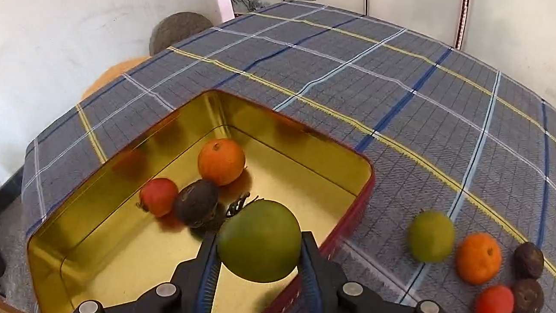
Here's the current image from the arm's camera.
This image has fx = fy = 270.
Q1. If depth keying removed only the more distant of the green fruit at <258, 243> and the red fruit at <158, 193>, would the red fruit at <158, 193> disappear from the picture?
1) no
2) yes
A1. 2) yes

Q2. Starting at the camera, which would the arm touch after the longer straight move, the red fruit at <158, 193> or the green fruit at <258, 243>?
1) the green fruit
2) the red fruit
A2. 2) the red fruit

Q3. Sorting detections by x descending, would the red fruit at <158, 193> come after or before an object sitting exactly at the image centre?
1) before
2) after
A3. 2) after

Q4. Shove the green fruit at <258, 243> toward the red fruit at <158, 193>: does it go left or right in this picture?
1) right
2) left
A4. 2) left

